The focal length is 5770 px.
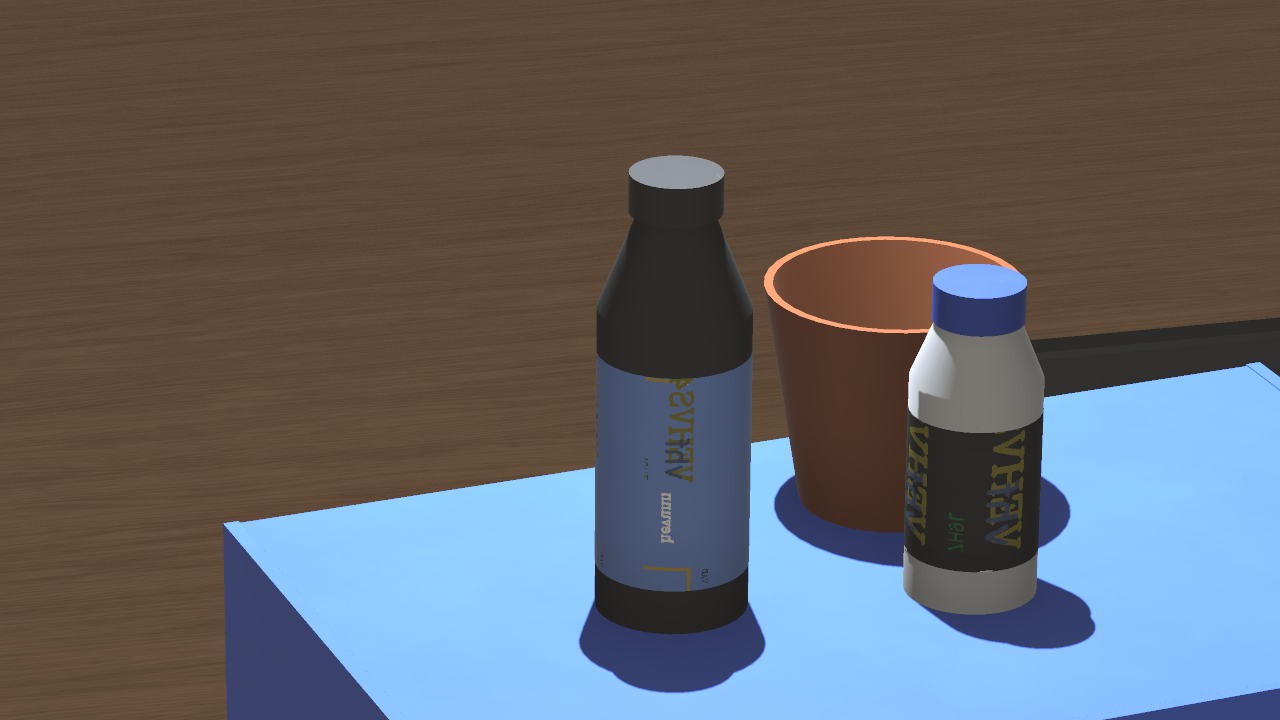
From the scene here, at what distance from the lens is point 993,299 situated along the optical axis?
5.973 ft

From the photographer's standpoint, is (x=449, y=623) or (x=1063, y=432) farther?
(x=1063, y=432)

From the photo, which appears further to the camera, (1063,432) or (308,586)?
(1063,432)

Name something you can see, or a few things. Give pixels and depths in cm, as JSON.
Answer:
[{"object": "bottle", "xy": [974, 448], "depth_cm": 183.2}]

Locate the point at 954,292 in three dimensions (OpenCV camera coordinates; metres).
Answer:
(0.099, -0.021, 1.825)

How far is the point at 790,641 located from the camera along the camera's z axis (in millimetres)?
1834

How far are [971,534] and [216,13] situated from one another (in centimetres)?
464.2

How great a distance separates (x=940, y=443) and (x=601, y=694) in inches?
5.43

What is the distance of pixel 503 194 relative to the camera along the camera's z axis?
5.910 meters

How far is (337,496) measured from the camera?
204.57 inches

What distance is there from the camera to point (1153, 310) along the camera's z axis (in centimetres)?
563.1

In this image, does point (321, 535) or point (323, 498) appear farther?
point (323, 498)

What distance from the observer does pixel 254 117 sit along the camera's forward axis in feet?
20.066

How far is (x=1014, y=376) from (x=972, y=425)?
0.020m

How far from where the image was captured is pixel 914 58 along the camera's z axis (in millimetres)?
6310

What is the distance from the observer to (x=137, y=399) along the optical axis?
540.0cm

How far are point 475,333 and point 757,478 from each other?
11.849 feet

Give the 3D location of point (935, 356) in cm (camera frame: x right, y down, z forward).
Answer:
(9.4, -0.1, 183.3)
